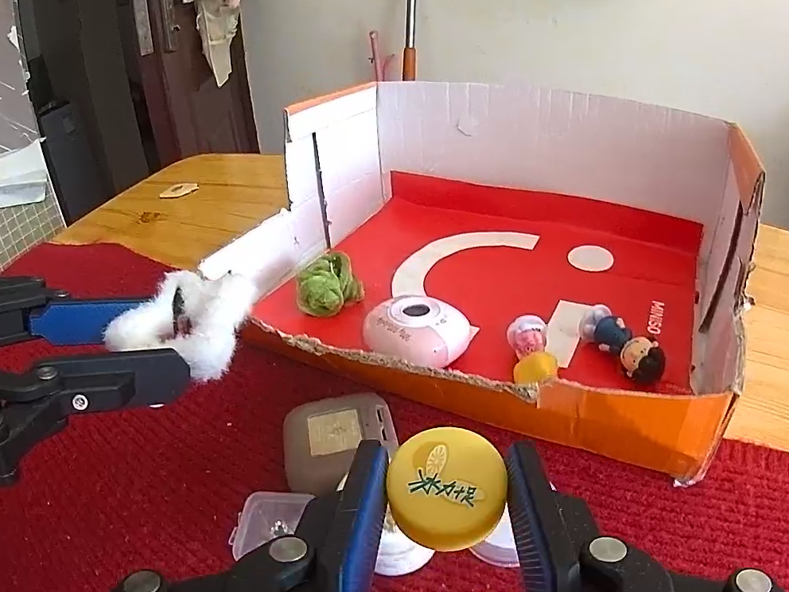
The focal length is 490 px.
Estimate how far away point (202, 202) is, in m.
0.477
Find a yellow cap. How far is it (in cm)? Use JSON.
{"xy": [445, 481], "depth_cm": 11.0}
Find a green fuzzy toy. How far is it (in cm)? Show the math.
Position in the image: (325, 284)
Opposite edges: (296, 302), (352, 273)
Size in pixels = sqrt((352 - 296)^2 + (302 - 273)^2) = 63 px
Physical size ≈ 3.7 cm
Depth = focal length * physical size / size in pixels = 490 * 3.7 / 63 = 28.8 cm
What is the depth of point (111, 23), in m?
1.731
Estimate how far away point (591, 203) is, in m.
0.341
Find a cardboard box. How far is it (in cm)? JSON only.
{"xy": [396, 169], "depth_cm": 39.4}
